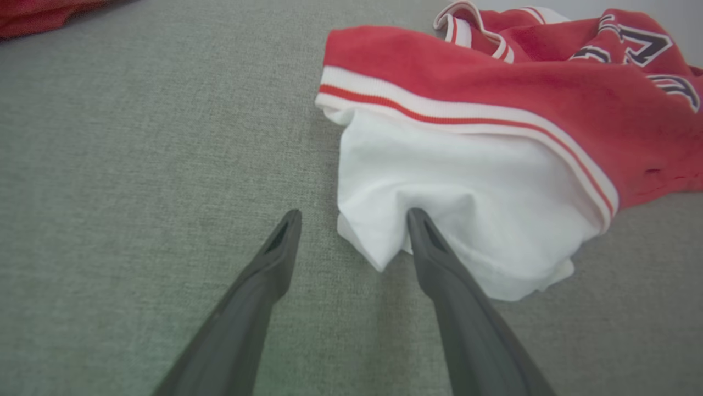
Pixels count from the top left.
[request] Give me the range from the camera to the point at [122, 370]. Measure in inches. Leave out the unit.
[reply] 3.4
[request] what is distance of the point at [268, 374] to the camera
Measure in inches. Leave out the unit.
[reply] 3.7
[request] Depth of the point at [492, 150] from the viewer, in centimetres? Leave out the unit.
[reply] 10.9
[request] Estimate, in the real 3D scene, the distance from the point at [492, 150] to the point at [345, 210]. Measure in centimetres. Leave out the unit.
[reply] 6.5
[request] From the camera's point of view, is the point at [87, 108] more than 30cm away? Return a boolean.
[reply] False
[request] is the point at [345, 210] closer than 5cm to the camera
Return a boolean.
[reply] False
